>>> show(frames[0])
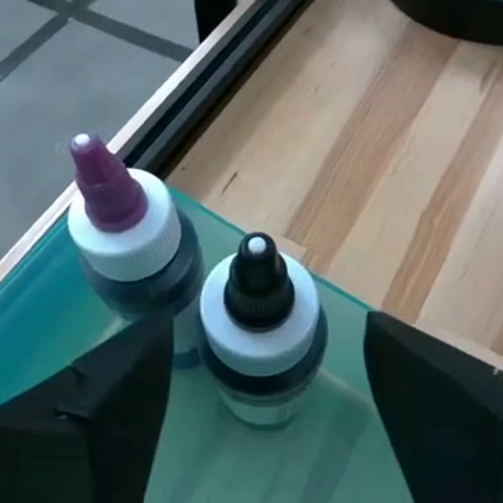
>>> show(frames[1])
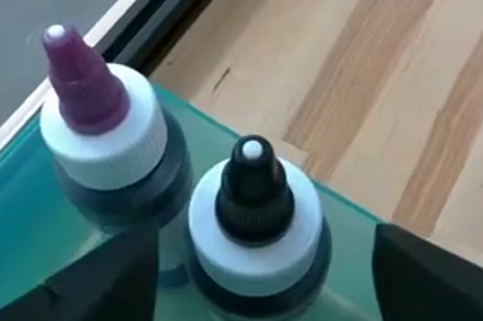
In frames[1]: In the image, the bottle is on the left.
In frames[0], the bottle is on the left.
